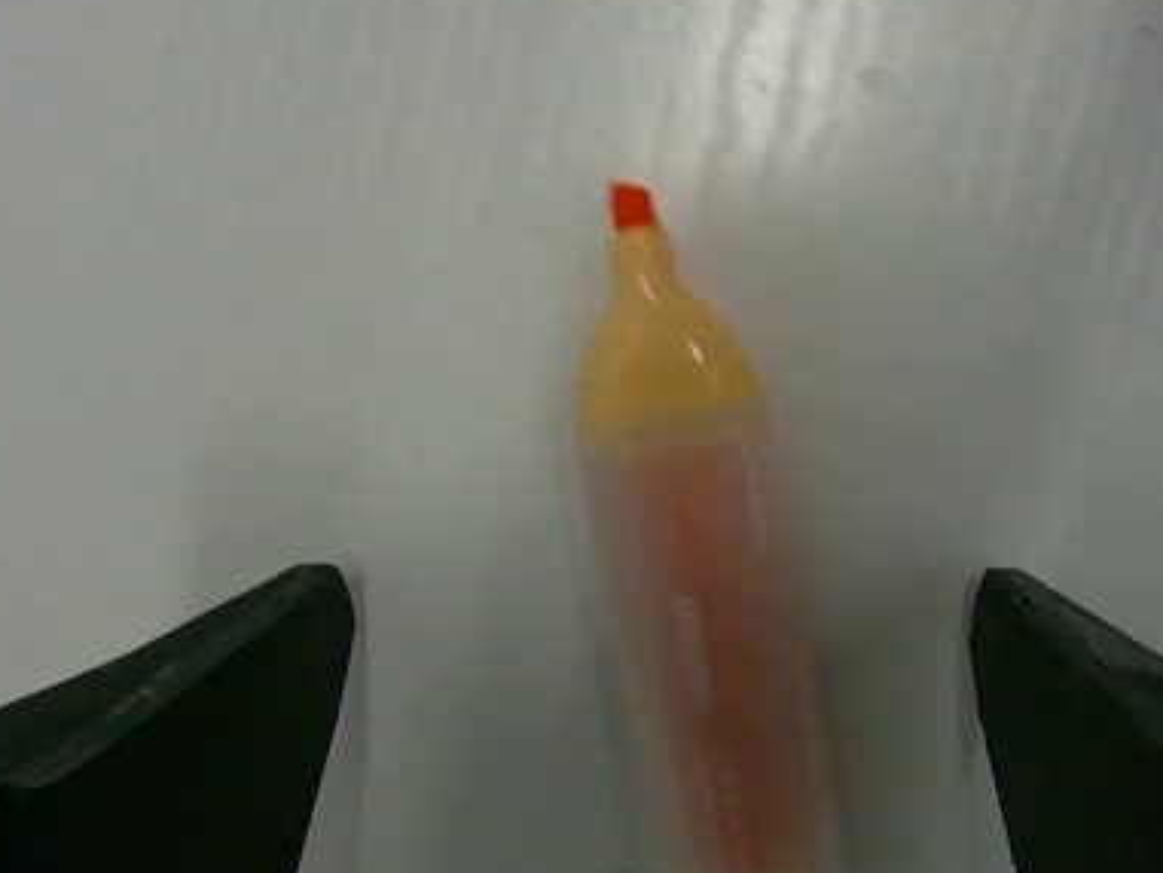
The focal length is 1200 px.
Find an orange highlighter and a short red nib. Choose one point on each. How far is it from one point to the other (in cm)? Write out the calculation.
Orange highlighter: at (697, 560), depth: about 14.5 cm
Short red nib: at (636, 209), depth: about 14.4 cm
Gap in the image plane: about 4.3 cm
Depth gap = 14.5 - 14.4 = 0.1 cm
Straight-line distance = sqrt(gap in the image plane^2 + depth gap^2) = sqrt(4.3^2 + 0.1^2) = 4.3 cm
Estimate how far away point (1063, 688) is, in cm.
11.0
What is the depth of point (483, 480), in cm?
15.1
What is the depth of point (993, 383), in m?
0.146
